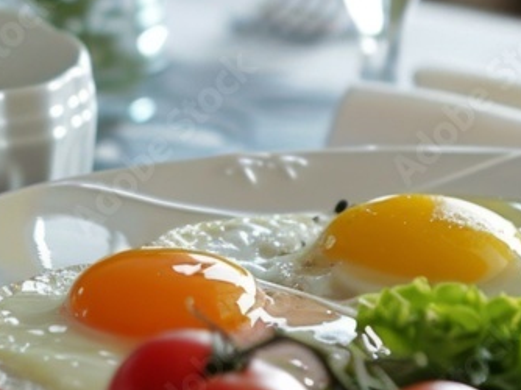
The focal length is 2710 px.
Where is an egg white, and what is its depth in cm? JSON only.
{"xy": [88, 359], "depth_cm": 61.7}
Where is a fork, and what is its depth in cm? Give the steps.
Location: (298, 13)
Edge pixels: (233, 22), (345, 8)
Size in pixels = sqrt((345 - 233)^2 + (22 - 8)^2) = 113 px
Actual size: about 4.0 cm
Depth = focal length * actual size / size in pixels = 2710 * 4.0 / 113 = 95.9 cm
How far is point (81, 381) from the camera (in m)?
0.605
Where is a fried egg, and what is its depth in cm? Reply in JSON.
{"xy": [113, 315], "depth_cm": 62.9}
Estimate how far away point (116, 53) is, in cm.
87.1
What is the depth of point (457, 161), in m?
0.732
